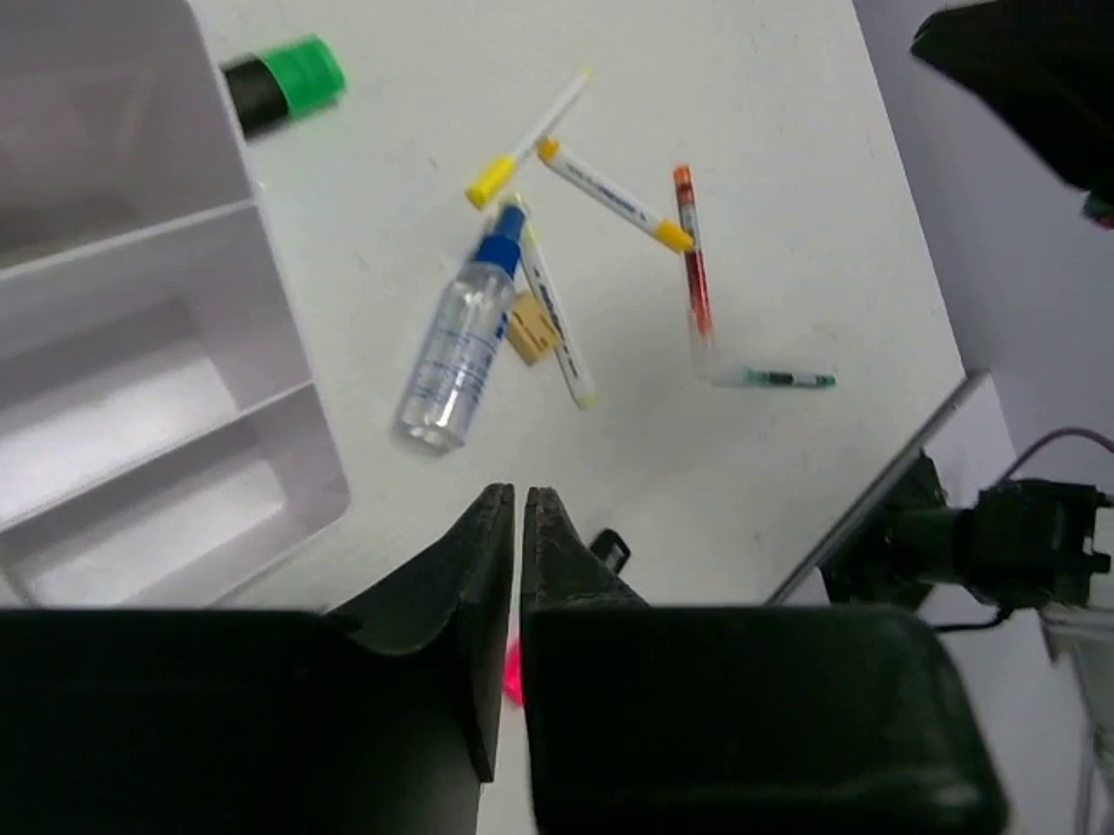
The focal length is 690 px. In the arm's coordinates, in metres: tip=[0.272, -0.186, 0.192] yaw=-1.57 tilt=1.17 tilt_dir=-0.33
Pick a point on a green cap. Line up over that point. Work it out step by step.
Green cap: at (303, 68)
Going straight down, the gripper lands at: (334, 517)
Offset right in the image ≈ -0.013 m
Offset up in the image ≈ 0.193 m
Image right, in the arm's axes = (cos(yaw), sin(yaw)) = (cos(-1.57), sin(-1.57)) = (0.001, -1.000)
Image up, in the arm's axes = (-sin(yaw), cos(yaw)) = (1.000, 0.001)
Move = offset right * image right + offset up * image up = -0.013 * (0.001, -1.000) + 0.193 * (1.000, 0.001) = (0.193, 0.013) m
Target = tip + move = (0.272, -0.186) + (0.193, 0.013) = (0.465, -0.173) m
Distance to move = sqrt(0.193^2 + 0.013^2) = 0.193 m
Already lined up (within 0.02 m)? 0.193 >= 0.02, so no
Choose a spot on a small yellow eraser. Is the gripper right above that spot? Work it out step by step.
Small yellow eraser: at (531, 331)
Going straight down, the gripper lands at: (334, 517)
Offset right in the image ≈ 0.116 m
Offset up in the image ≈ 0.102 m
Image right, in the arm's axes = (cos(yaw), sin(yaw)) = (cos(-1.57), sin(-1.57)) = (0.001, -1.000)
Image up, in the arm's axes = (-sin(yaw), cos(yaw)) = (1.000, 0.001)
Move = offset right * image right + offset up * image up = 0.116 * (0.001, -1.000) + 0.102 * (1.000, 0.001) = (0.102, -0.116) m
Target = tip + move = (0.272, -0.186) + (0.102, -0.116) = (0.374, -0.302) m
Distance to move = sqrt(0.102^2 + (-0.116)^2) = 0.154 m
Lined up (within 0.02 m)? 0.154 >= 0.02, so no
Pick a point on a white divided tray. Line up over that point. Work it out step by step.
White divided tray: at (227, 460)
Going straight down, the gripper lands at: (334, 517)
Offset right in the image ≈ -0.025 m
Offset up in the image ≈ 0.024 m
Image right, in the arm's axes = (cos(yaw), sin(yaw)) = (cos(-1.57), sin(-1.57)) = (0.001, -1.000)
Image up, in the arm's axes = (-sin(yaw), cos(yaw)) = (1.000, 0.001)
Move = offset right * image right + offset up * image up = -0.025 * (0.001, -1.000) + 0.024 * (1.000, 0.001) = (0.024, 0.025) m
Target = tip + move = (0.272, -0.186) + (0.024, 0.025) = (0.296, -0.161) m
Distance to move = sqrt(0.024^2 + 0.025^2) = 0.035 m
Already lined up (within 0.02 m)? 0.035 >= 0.02, so no
